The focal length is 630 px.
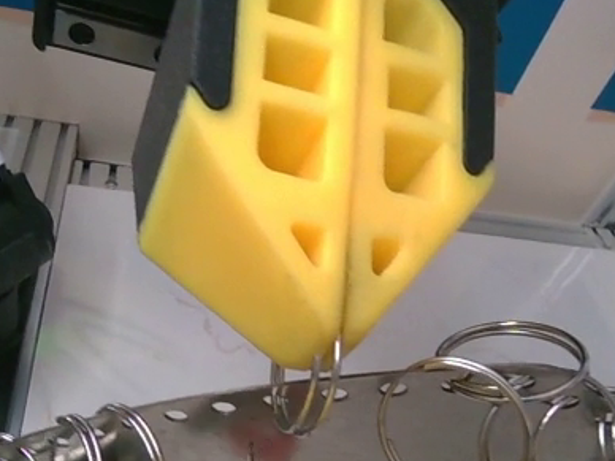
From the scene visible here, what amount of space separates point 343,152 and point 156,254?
0.111 feet

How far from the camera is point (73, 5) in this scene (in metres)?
0.132

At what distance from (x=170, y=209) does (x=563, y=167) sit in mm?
860

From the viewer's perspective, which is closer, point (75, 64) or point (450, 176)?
point (450, 176)

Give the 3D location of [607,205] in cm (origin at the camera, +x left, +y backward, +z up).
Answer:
(-41.4, -91.2, 3.3)

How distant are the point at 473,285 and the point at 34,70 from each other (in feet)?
1.722

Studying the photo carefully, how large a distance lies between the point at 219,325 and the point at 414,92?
0.463m

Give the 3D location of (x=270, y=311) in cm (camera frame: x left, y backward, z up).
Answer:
(0.5, -8.7, -1.1)

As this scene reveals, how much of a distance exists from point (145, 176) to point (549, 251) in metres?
0.754

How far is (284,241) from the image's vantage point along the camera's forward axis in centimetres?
8.2

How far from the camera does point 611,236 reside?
2.939 ft

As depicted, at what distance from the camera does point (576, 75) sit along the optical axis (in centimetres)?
77.2

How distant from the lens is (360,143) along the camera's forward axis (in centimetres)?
9.3

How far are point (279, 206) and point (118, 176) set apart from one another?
63.8 centimetres

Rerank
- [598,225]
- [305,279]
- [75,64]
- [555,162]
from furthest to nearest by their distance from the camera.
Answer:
[598,225]
[555,162]
[75,64]
[305,279]

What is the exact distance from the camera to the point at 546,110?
2.629ft

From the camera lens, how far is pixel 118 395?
1.519 ft

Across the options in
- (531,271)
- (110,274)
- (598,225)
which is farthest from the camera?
(598,225)

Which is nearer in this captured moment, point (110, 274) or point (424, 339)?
point (110, 274)

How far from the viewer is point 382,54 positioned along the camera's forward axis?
0.099 metres

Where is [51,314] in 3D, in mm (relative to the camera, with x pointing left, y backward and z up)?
(215, -501, -70)

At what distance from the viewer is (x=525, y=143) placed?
0.831 metres

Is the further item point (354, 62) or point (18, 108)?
point (18, 108)
